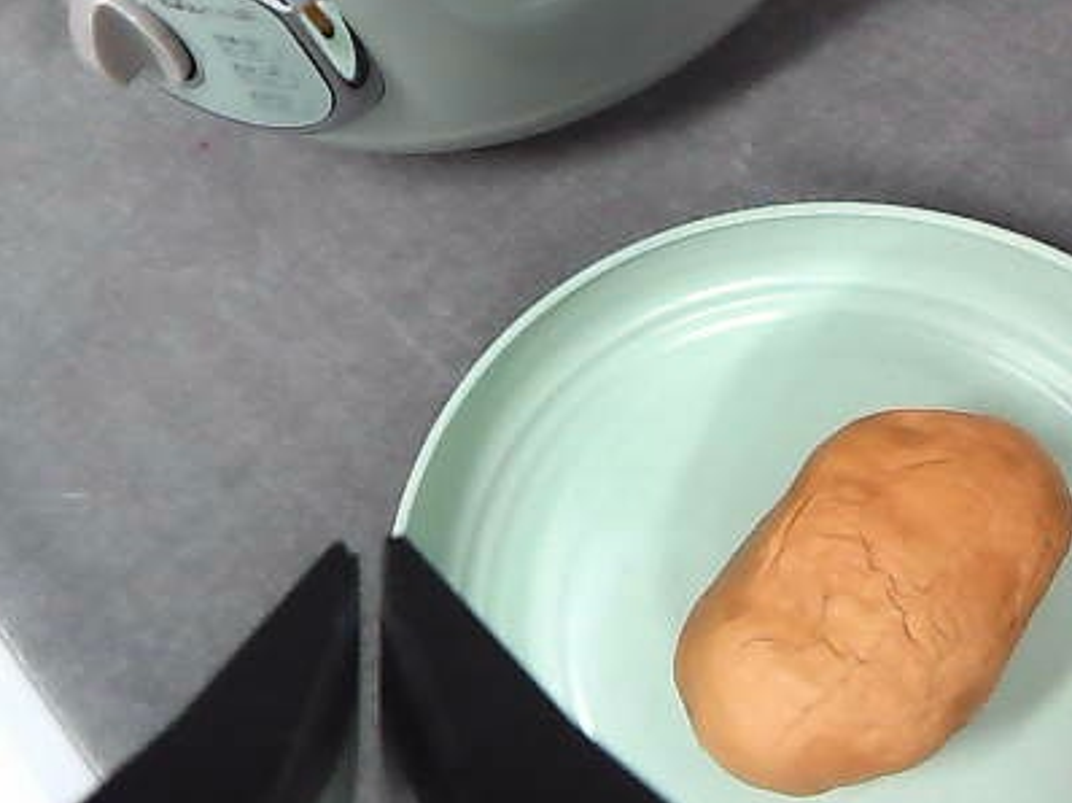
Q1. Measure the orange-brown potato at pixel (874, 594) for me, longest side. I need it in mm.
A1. About 89 millimetres, I think.

